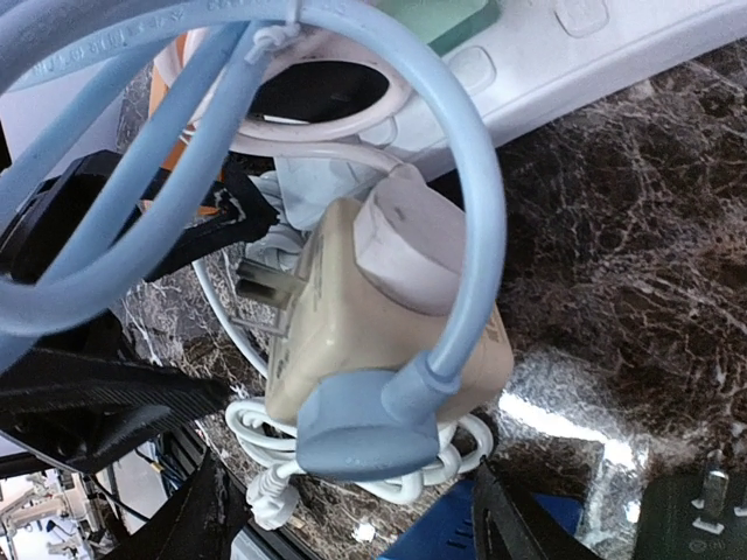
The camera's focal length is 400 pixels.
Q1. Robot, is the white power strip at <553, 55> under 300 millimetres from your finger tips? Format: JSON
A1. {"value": true}

